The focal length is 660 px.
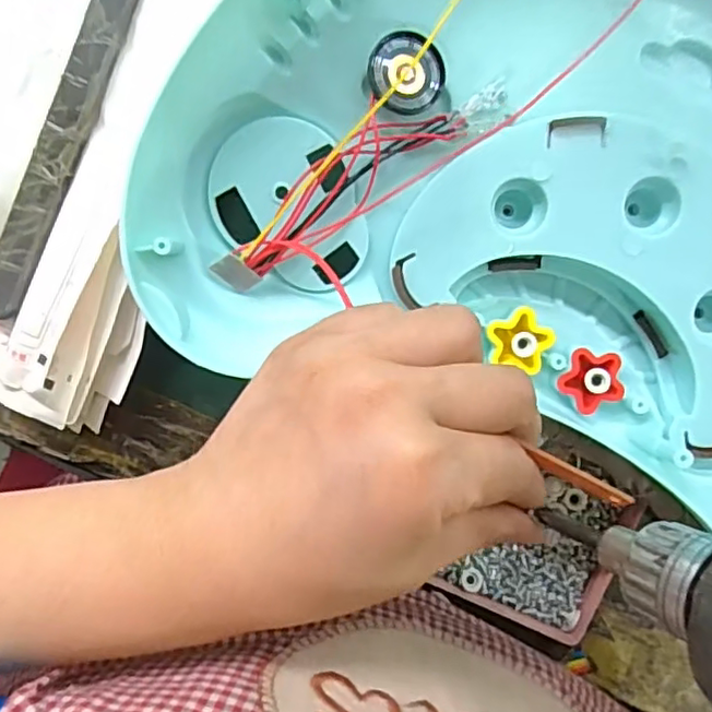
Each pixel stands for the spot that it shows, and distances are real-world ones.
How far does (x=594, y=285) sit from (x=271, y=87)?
0.494 feet

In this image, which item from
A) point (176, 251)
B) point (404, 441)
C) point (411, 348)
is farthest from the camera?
point (176, 251)

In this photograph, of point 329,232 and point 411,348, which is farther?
point 329,232

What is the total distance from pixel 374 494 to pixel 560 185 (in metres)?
0.15

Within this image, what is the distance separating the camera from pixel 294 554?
0.559ft

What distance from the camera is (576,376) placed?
26.8 centimetres

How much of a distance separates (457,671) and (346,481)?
0.323 feet

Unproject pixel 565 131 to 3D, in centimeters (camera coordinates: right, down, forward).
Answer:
(7.7, -8.3, 24.6)

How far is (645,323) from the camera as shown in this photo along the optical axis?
276 mm

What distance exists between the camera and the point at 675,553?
6.31 inches

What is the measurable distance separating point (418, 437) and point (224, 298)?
114mm

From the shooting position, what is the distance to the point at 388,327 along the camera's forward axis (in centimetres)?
19.2

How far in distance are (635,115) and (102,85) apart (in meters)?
0.21

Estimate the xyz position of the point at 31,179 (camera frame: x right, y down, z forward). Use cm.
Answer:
(-13.3, -7.2, 27.3)

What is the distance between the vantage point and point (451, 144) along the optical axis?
247mm

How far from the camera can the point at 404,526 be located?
16.3 centimetres

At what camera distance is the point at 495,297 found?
0.884 feet

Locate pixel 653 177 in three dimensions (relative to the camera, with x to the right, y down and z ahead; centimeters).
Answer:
(11.2, -6.7, 25.1)

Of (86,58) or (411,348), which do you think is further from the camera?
(86,58)

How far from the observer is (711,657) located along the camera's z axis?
0.454 ft

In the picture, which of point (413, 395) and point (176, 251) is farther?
point (176, 251)

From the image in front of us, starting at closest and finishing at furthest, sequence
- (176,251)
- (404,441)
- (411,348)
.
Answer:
(404,441), (411,348), (176,251)

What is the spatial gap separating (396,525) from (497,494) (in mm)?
32
